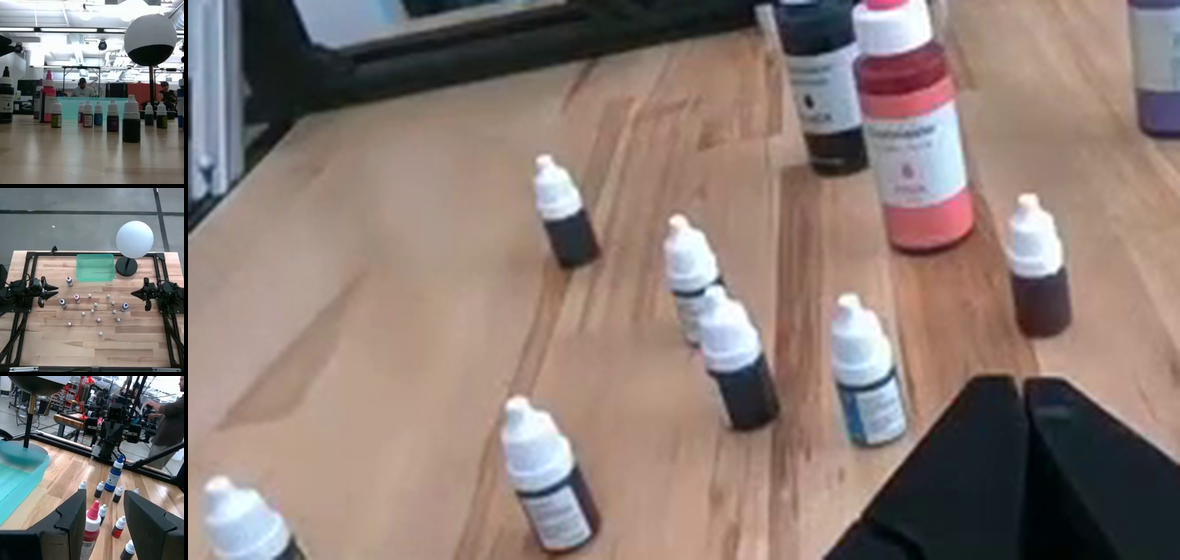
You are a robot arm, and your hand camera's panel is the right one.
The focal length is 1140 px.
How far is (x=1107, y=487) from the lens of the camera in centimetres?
7.5

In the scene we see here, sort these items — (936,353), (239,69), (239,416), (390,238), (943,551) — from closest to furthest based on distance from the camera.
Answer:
(943,551)
(936,353)
(239,416)
(390,238)
(239,69)

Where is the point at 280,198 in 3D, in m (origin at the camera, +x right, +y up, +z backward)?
(-0.213, 0.045, -0.674)

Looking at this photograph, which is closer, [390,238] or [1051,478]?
[1051,478]

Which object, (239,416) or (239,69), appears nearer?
(239,416)

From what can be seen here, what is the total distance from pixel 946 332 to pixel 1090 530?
0.322 metres

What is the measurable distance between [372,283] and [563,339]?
5.14 inches

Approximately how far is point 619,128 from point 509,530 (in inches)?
12.28

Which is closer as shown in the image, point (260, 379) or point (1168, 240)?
point (1168, 240)

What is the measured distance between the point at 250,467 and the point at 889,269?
238 mm

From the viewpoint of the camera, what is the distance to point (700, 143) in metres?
0.586

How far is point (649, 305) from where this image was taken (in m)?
0.462

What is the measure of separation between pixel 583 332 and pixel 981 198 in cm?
16.9

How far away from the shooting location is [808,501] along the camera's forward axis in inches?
13.20

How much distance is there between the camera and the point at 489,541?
1.196 feet

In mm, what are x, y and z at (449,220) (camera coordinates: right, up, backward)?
(-109, 30, -584)

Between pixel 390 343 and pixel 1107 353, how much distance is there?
0.288 metres

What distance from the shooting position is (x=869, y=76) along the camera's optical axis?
0.401 meters

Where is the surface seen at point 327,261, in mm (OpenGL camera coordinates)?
(-163, 9, -580)

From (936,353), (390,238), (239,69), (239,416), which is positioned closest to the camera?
(936,353)

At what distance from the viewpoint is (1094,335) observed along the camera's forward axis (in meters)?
0.360

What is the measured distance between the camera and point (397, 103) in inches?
30.35

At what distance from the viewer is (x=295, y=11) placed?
2.551 ft
